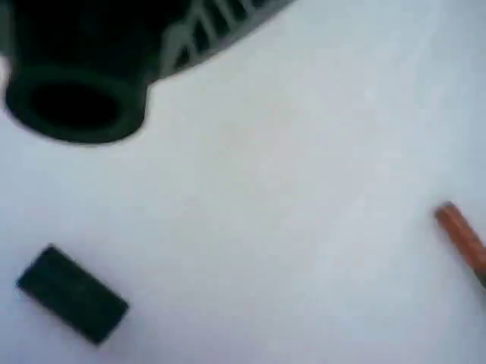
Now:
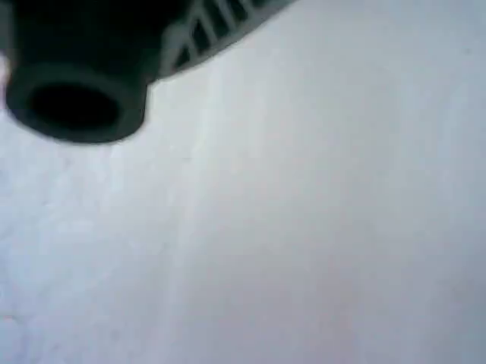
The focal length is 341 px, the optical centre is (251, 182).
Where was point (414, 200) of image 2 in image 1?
out of view
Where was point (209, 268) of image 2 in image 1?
out of view
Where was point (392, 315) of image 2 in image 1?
out of view
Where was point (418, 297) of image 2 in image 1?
out of view
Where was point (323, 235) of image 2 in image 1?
out of view
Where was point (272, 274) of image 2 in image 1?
out of view
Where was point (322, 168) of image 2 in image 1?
[380, 329]
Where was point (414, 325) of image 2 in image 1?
out of view
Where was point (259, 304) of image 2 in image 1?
out of view
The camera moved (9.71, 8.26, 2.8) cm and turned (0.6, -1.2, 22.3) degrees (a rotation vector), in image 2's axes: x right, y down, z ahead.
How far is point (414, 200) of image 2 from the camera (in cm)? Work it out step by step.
In image 1: out of view, so can't triangulate
Depth by eye ~ 24.3 cm
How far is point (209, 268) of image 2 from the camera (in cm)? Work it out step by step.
In image 1: out of view, so can't triangulate
Depth by eye ~ 25.0 cm
